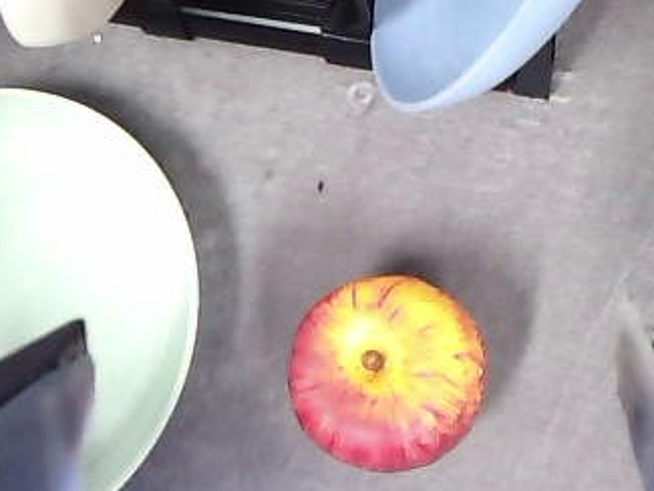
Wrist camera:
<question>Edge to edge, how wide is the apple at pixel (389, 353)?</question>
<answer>2.7in.</answer>
